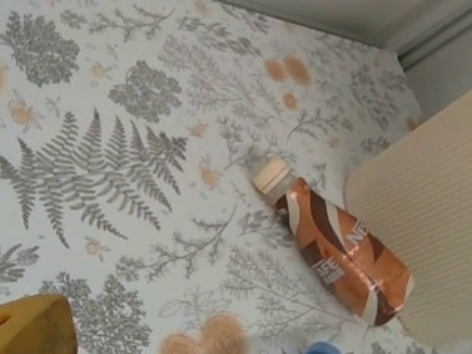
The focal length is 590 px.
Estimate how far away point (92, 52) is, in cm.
46.2
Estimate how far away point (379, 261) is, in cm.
48.9
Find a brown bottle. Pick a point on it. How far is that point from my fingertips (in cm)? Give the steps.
Where the fingertips would meet: pixel (296, 320), depth ≈ 9.3 cm
Brown bottle: pixel (348, 258), depth ≈ 48.1 cm
Ahead = object depth - fingertip depth = 48.1 - 9.3 = 38.8 cm
Right of the fingertips ≈ 5.0 cm
Down from the fingertips ≈ 9.3 cm
Distance = √(ahead² + right² + down²) = √(38.8² + 5.0² + 9.3²) = 40.2 cm
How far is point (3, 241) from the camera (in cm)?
34.0
